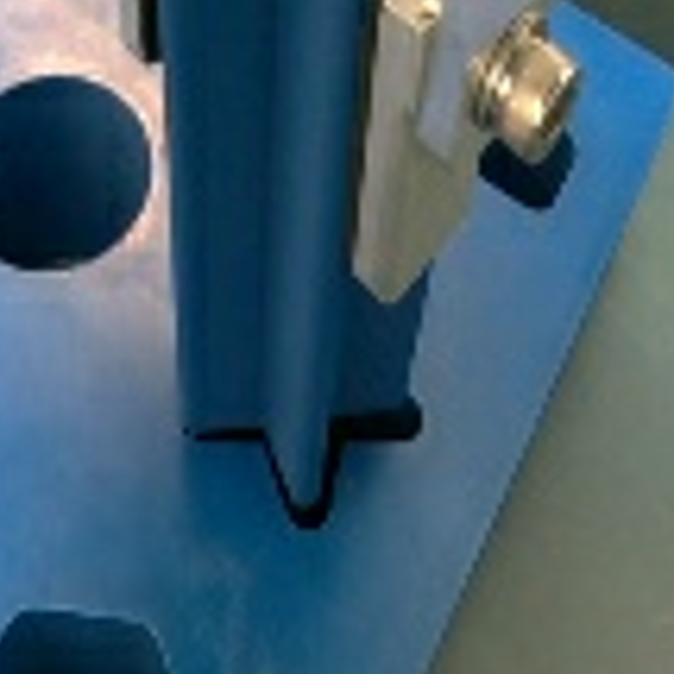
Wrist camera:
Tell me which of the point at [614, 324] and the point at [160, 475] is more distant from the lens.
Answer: point at [614, 324]
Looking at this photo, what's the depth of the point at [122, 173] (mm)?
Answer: 233
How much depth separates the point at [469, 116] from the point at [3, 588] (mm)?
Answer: 53
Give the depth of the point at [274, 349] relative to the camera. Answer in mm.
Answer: 163
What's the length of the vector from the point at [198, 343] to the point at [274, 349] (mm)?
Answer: 13
